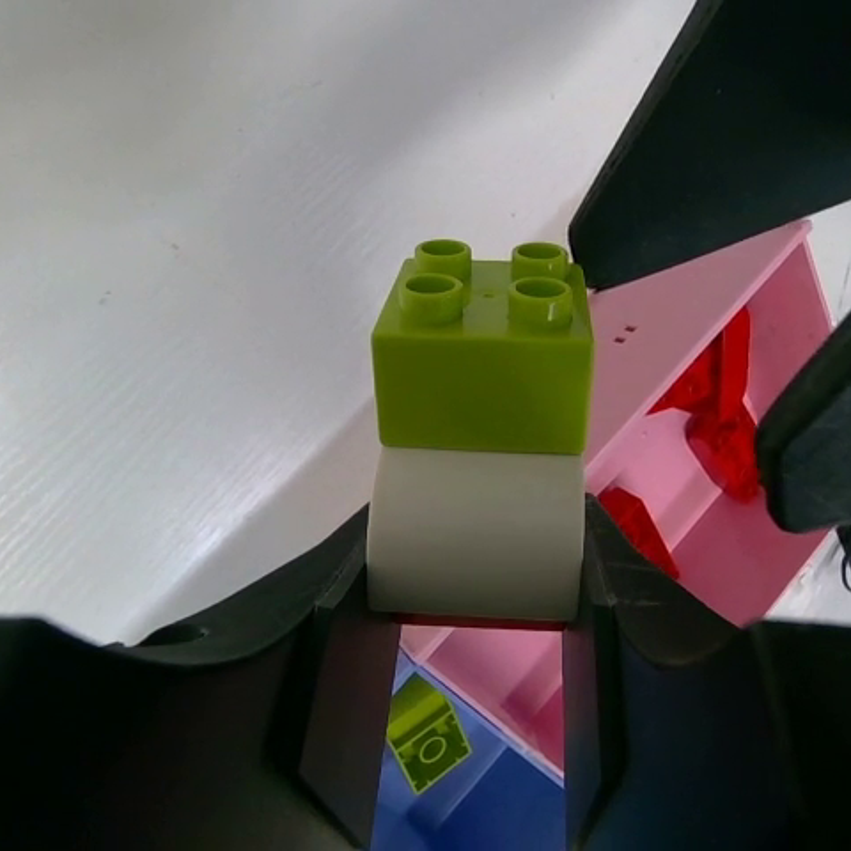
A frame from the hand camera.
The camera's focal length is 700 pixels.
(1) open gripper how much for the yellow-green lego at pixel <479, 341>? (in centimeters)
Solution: 3.1 centimeters
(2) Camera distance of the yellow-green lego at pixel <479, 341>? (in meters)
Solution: 0.098 meters
